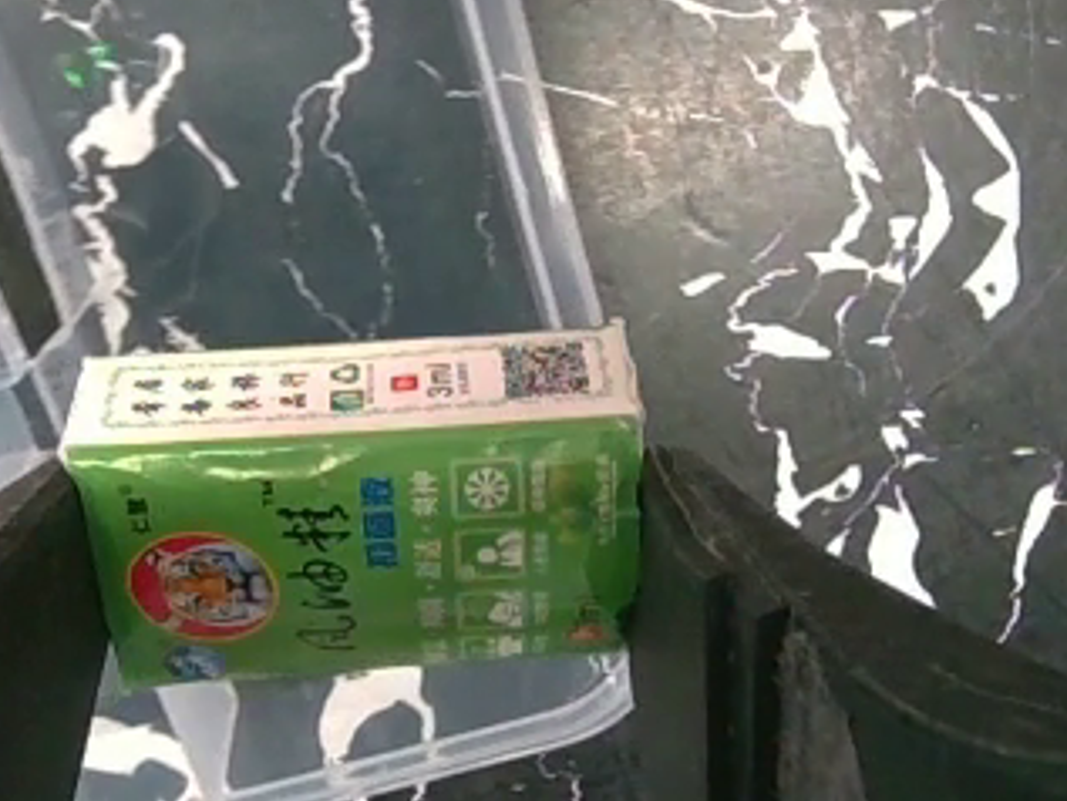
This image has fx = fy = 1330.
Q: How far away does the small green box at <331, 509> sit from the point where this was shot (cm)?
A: 13.2
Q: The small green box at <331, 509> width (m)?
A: 0.034
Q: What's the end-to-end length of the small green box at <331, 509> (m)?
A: 0.054
